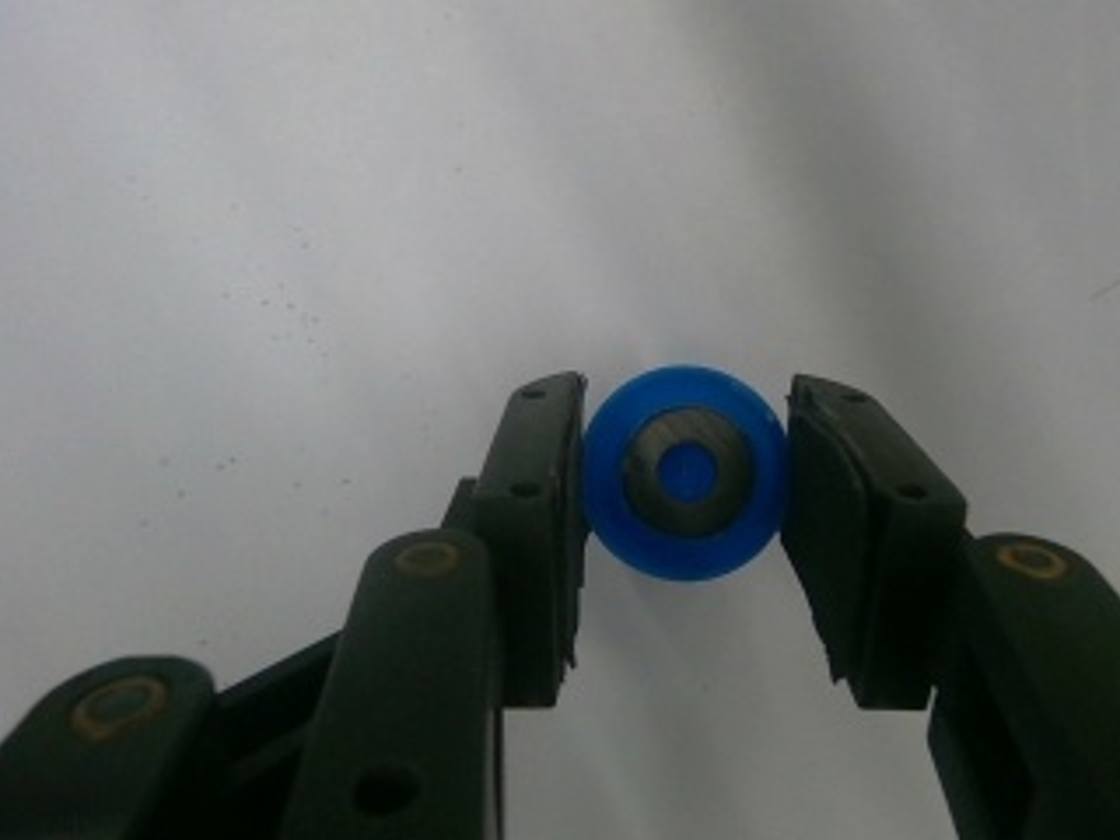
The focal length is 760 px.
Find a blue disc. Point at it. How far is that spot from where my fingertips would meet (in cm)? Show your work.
Where the fingertips would meet: at (685, 464), depth ≈ 11.2 cm
Blue disc: at (680, 558), depth ≈ 9.1 cm
Forward = object depth − fingertip depth = 9.1 − 11.2 = -2.1 cm
Right of the fingertips ≈ -0.2 cm
Down from the fingertips ≈ 1.0 cm
Total distance = √(forward² + right² + down²) = √((-2.1)² + (-0.2)² + 1.0²) = 2.3 cm
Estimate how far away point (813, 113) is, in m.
0.136
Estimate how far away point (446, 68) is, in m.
0.131
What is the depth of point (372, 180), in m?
0.131
